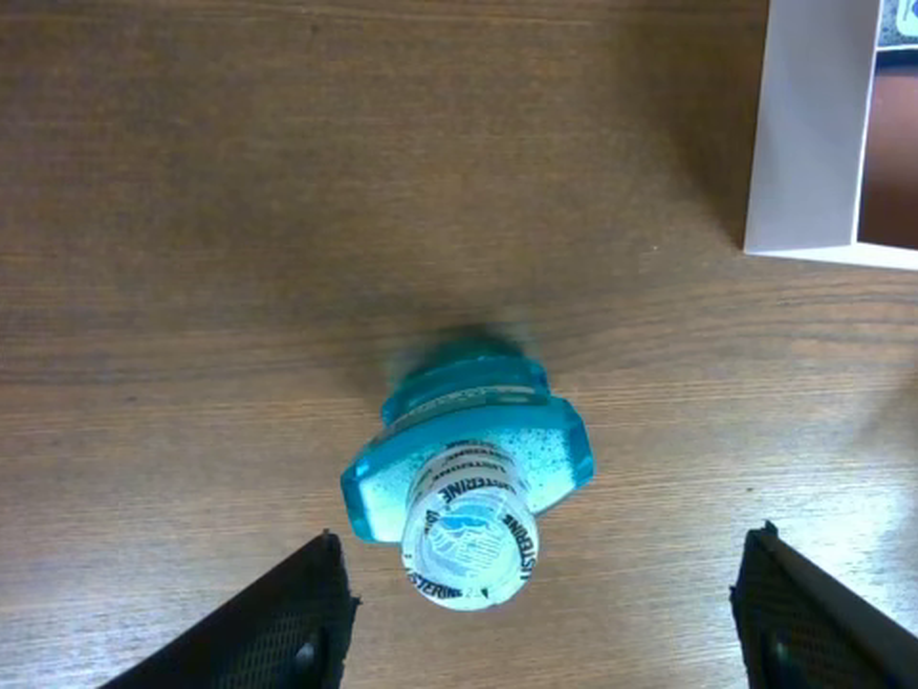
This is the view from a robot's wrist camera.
Follow the gripper's pointing line: does it get within 5 cm of the bottle at (477, 458)? Return a boolean.
Answer:
True
Given the gripper's current pointing direction, how far ahead of the fingertips is the bottle at (477, 458)?
Answer:
Approximately 5.6 cm
